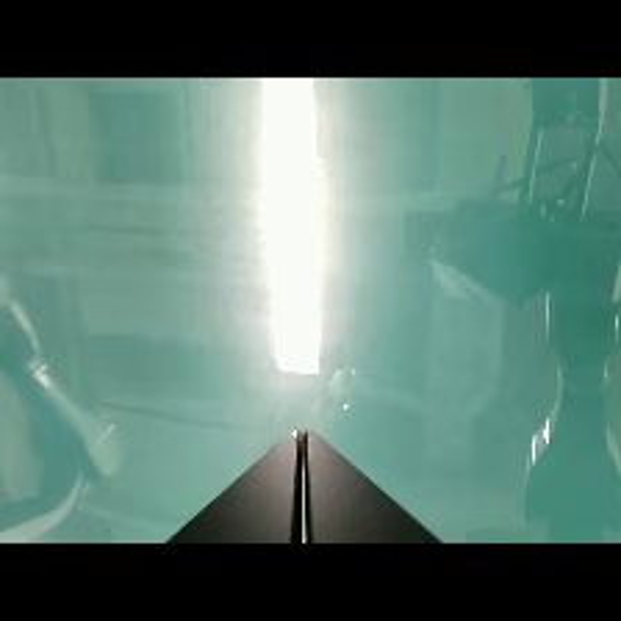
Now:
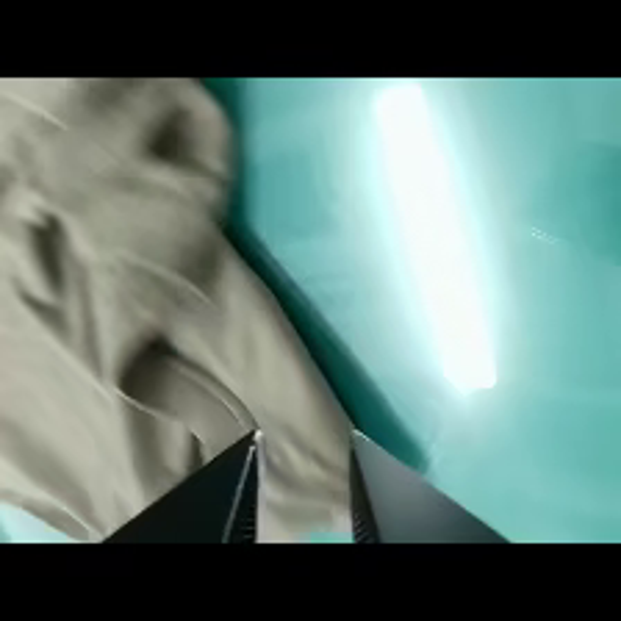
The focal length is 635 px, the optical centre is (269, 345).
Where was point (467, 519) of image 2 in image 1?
on the gripper
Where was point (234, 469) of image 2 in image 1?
on the gripper
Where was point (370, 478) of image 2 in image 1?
on the gripper
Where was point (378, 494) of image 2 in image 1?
on the gripper
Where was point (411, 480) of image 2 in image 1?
on the gripper
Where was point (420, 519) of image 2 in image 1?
on the gripper
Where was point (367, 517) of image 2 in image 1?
on the gripper
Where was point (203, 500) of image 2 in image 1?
on the gripper
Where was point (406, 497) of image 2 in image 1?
on the gripper
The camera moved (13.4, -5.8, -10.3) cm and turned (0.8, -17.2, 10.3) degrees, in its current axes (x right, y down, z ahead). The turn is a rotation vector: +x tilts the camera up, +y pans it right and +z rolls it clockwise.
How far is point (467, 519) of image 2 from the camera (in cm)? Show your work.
Same point in image 1: it moves with the camera, so can't triangulate
Depth by eye ≈ 11.4 cm
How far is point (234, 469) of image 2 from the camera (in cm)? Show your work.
Same point in image 1: it moves with the camera, so can't triangulate
Depth by eye ≈ 14.0 cm
